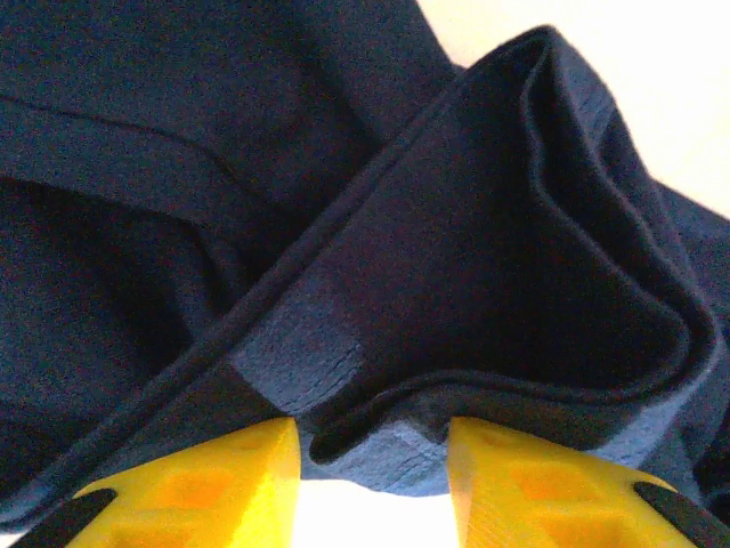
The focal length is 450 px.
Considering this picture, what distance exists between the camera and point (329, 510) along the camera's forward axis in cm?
12.5

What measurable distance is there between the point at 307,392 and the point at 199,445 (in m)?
0.021

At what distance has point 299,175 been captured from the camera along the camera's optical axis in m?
0.108

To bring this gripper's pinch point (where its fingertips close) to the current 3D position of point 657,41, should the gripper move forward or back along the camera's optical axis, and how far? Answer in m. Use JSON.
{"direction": "forward", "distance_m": 0.042}

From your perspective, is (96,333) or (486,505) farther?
(96,333)

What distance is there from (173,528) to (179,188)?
6.4 centimetres

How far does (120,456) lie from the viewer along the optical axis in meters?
0.074

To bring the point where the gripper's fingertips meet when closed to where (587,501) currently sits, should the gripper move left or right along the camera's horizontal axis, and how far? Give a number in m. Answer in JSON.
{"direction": "right", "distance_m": 0.029}

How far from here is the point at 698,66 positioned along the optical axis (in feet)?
0.465

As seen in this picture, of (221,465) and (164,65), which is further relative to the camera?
(164,65)

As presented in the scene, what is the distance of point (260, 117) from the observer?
4.06 inches

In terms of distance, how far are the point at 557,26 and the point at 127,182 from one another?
0.120 metres

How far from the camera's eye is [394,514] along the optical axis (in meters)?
0.131

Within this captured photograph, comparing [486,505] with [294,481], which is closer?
[486,505]

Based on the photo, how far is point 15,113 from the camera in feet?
0.290

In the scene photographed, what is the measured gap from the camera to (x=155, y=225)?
0.099 m

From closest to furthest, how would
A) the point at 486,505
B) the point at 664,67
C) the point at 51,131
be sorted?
the point at 486,505, the point at 51,131, the point at 664,67

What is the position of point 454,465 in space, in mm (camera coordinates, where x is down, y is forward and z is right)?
(38, 87, 17)

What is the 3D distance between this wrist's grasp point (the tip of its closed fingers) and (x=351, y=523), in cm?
5.1

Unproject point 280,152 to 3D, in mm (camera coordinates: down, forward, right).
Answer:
(-29, 106, -20)

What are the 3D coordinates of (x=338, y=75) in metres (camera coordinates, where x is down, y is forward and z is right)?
(-0.045, 0.102, -0.006)

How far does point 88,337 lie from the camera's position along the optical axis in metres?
0.090

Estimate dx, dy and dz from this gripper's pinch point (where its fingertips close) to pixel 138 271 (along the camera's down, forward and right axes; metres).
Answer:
(-0.035, 0.007, -0.052)

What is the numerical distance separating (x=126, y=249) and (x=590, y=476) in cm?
10.0

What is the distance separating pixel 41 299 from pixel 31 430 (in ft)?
0.090

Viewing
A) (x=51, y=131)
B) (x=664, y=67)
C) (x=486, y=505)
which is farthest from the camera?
(x=664, y=67)
